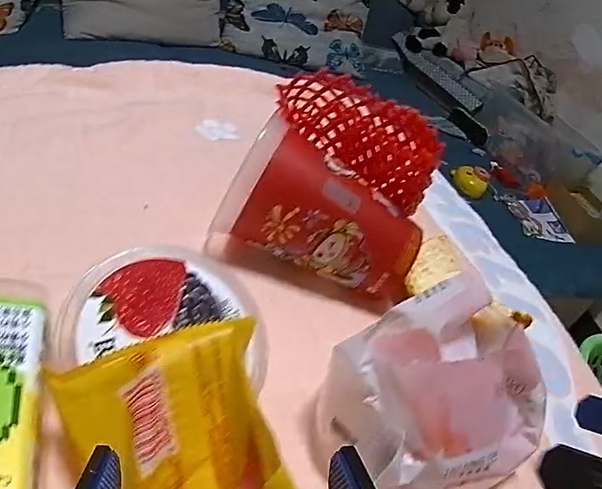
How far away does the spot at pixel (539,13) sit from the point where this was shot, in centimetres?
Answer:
183.2 cm
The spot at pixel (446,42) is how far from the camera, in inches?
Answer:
83.6 in
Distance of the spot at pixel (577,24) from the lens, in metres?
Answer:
1.674 m
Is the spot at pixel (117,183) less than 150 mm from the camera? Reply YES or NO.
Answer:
NO
